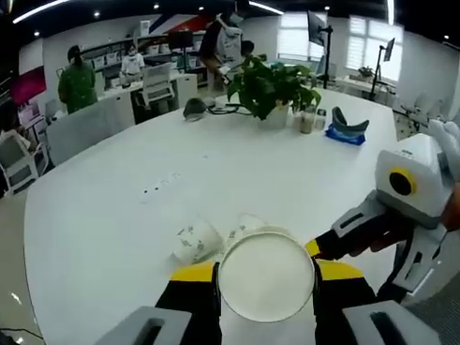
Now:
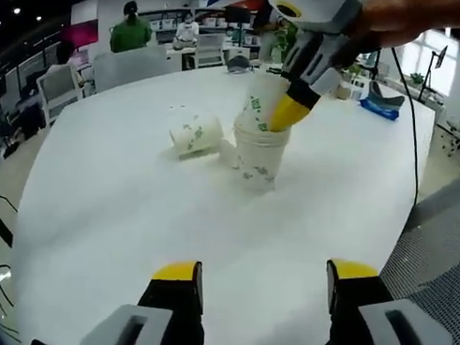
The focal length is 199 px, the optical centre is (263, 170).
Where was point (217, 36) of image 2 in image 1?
[163, 66]
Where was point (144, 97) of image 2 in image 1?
[110, 174]
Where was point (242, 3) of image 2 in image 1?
[183, 25]
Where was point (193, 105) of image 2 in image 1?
[166, 183]
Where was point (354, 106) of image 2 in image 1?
[319, 137]
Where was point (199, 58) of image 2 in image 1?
[148, 93]
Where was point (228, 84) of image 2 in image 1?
[191, 141]
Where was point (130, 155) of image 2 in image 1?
[132, 270]
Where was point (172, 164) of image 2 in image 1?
hidden
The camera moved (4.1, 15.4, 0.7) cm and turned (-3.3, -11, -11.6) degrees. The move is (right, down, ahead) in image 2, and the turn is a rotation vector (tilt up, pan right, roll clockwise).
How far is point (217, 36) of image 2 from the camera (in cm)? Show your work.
Match in image 1: (163, 66)
Lens distortion: too large to triangulate
Depth ~ 244.7 cm
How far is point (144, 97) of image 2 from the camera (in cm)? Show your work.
Match in image 1: (110, 174)
Lens distortion: too large to triangulate
Depth ~ 59.8 cm
